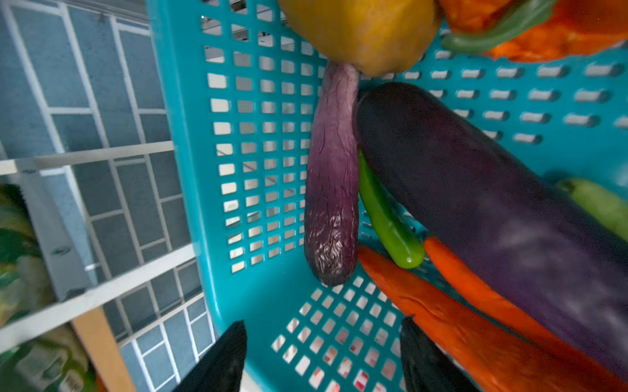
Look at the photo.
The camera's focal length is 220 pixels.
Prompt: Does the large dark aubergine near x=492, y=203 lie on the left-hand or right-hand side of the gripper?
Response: That's right.

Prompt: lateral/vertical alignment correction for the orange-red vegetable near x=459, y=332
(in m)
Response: Approximately 0.075 m to the right and 0.022 m down.

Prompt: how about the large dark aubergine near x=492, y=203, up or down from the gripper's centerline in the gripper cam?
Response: Up in the wrist-cam view.

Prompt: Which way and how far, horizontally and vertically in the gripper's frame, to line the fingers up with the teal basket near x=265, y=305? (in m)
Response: To line the gripper up with the teal basket near x=265, y=305 in its own frame, it should move 0.038 m to the left and 0.047 m down.

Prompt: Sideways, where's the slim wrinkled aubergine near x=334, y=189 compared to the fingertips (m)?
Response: Roughly 0.012 m to the right.

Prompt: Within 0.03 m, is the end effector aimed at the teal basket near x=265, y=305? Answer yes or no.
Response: No.

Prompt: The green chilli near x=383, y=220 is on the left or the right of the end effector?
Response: Right, no doubt.

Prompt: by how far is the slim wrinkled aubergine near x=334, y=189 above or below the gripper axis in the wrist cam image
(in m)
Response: Roughly 0.031 m up.

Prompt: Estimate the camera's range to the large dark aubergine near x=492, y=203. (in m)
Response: The large dark aubergine near x=492, y=203 sits about 0.085 m away.

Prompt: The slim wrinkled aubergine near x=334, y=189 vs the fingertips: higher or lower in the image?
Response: The slim wrinkled aubergine near x=334, y=189 is higher in the image.

